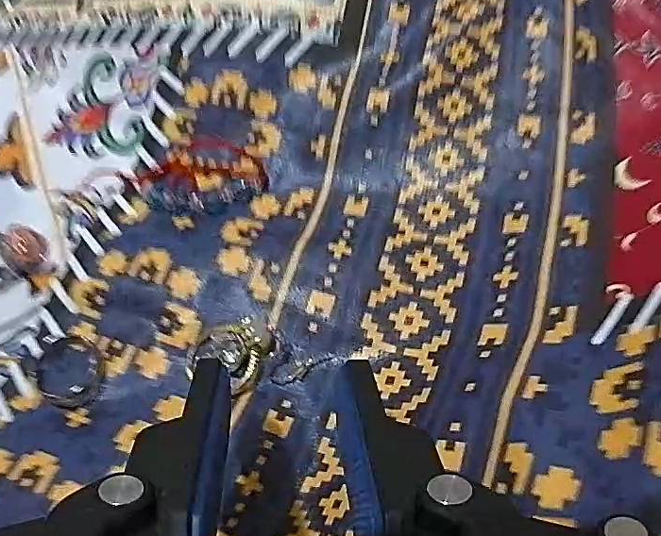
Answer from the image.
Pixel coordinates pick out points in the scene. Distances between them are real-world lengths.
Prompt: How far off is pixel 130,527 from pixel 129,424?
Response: 2.9 inches.

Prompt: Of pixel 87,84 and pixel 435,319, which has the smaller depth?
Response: Pixel 435,319.

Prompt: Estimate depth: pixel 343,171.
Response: 7.1 inches.

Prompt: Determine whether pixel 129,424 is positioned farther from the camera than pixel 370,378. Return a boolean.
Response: True

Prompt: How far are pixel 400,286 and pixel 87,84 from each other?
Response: 5.7 inches.

